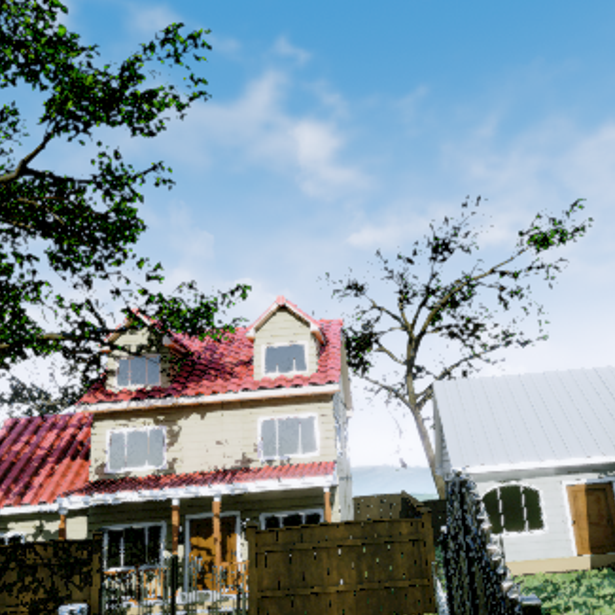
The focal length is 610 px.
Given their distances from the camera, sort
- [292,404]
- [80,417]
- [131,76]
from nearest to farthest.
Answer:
[131,76]
[292,404]
[80,417]

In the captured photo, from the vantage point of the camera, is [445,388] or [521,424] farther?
[445,388]

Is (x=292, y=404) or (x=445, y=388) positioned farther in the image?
(x=445, y=388)

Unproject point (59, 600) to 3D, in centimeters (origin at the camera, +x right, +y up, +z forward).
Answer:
(-604, -727, 1557)

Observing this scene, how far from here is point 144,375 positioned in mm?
21053

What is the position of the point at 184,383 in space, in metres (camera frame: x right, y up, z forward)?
(-4.07, -2.59, 20.98)

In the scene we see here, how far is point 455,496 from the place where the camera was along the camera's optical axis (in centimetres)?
807

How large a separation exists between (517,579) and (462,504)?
1301 centimetres

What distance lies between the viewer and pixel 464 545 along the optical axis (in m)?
7.03

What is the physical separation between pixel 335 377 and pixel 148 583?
8536 mm

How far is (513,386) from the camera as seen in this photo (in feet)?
72.3

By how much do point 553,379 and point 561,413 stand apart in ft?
6.78

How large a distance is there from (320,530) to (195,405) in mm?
7041

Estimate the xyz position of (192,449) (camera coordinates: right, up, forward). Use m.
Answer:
(-3.67, -4.65, 20.13)

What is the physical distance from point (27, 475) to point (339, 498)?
1098 centimetres

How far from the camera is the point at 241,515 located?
63.5 feet

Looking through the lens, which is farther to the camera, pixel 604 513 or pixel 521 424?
pixel 521 424

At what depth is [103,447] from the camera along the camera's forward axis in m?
20.5

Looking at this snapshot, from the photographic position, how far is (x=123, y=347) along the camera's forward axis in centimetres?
2126

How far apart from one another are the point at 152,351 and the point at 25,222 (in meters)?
6.03

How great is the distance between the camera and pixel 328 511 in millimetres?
17277

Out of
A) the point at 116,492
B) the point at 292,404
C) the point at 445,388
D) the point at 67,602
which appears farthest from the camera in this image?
the point at 445,388

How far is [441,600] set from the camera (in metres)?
11.8
